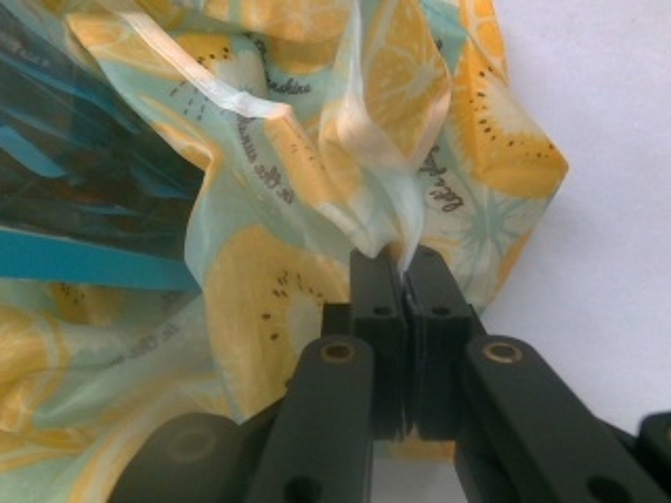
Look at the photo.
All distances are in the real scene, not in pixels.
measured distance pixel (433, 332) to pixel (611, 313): 3.8 inches
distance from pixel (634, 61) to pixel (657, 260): 2.7 inches
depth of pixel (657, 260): 5.5 inches
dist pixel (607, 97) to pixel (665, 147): 1.0 inches
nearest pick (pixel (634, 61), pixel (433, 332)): pixel (433, 332)
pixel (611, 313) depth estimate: 5.6 inches
